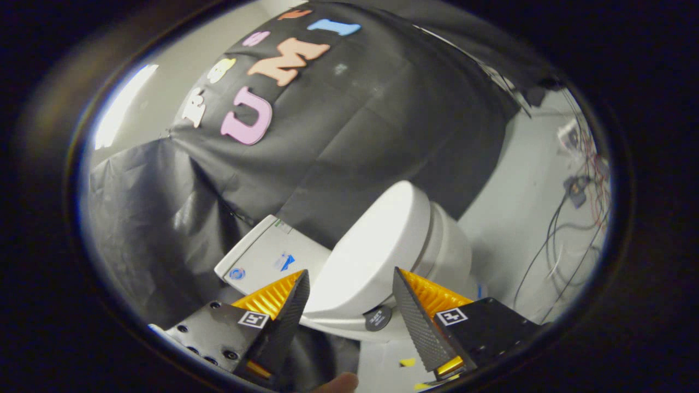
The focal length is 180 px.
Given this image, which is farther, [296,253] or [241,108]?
[241,108]

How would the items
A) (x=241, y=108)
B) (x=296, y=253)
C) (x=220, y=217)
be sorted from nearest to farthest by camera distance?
(x=296, y=253) < (x=241, y=108) < (x=220, y=217)

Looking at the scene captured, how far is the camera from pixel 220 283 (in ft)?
1.69

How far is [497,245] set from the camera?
0.45 metres

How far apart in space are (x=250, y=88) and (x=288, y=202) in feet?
2.31

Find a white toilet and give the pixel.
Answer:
(442, 245)

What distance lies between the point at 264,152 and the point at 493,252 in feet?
3.39

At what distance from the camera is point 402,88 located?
0.53 meters

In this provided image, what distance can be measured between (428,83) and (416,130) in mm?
253

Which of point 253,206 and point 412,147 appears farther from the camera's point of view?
point 253,206

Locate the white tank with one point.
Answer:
[267,254]

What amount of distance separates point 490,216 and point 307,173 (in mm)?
784

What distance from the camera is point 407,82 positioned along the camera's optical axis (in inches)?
20.38

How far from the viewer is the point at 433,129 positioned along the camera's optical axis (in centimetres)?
58.4

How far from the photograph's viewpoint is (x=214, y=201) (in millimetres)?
755

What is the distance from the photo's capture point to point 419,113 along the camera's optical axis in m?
0.57

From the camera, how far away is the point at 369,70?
512 millimetres

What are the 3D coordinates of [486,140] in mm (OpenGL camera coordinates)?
(572, 313, -569)

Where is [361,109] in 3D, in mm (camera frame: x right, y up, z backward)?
(28, 409, -589)

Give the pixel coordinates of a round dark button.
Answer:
(378, 318)
